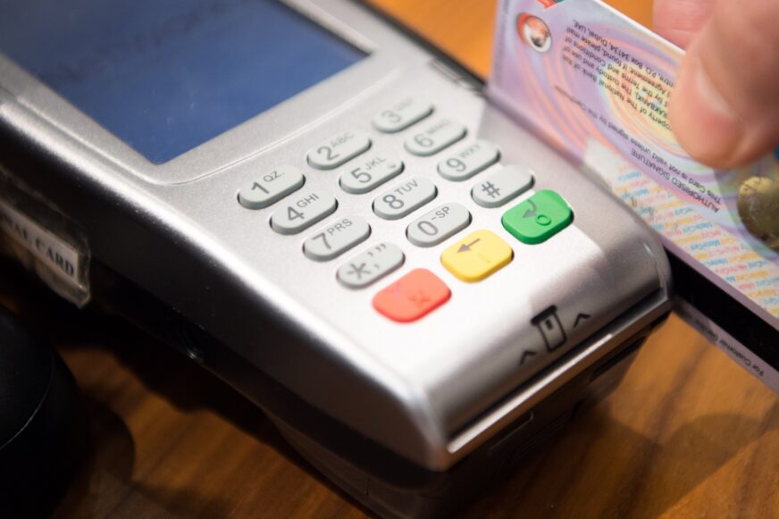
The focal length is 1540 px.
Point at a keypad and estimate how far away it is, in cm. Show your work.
Location: (403, 205)
Endpoints: (238, 199), (570, 218)
Size in the image = √((570 - 238)² + (218 - 199)²) = 333 px
True size ≈ 6.3 cm
Distance from the camera = focal length × true size / size in the image = 1540 × 6.3 / 333 = 29.1 cm
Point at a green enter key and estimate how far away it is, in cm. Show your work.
Location: (538, 217)
Endpoints: (505, 228), (568, 206)
Size in the image = √((568 - 505)² + (228 - 206)²) = 67 px
True size ≈ 1.3 cm
Distance from the camera = focal length × true size / size in the image = 1540 × 1.3 / 67 = 29.9 cm
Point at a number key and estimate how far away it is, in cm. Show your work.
Location: (302, 211)
Endpoints: (271, 226), (334, 197)
Size in the image = √((334 - 271)² + (226 - 197)²) = 69 px
True size ≈ 1.3 cm
Distance from the camera = focal length × true size / size in the image = 1540 × 1.3 / 69 = 29.0 cm
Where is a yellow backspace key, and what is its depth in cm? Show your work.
Location: (477, 255)
Endpoints: (442, 263), (510, 246)
Size in the image = √((510 - 442)² + (263 - 246)²) = 70 px
True size ≈ 1.3 cm
Distance from the camera = focal length × true size / size in the image = 1540 × 1.3 / 70 = 28.6 cm
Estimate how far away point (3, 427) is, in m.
0.270
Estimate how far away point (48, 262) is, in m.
0.307
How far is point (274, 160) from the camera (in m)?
0.300
